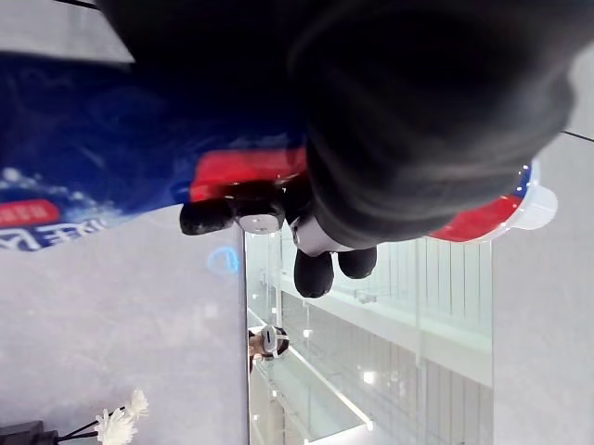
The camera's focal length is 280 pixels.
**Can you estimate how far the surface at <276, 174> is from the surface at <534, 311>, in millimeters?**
Around 780 mm.

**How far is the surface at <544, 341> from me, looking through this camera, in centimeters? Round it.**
62 cm from the camera.

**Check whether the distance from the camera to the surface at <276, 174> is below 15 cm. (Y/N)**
Y

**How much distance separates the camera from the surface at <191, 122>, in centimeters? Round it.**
The surface at <191, 122> sits about 7 cm away.

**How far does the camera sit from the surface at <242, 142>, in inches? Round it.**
Roughly 3 in from the viewpoint.

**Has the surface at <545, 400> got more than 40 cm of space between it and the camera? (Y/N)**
Y

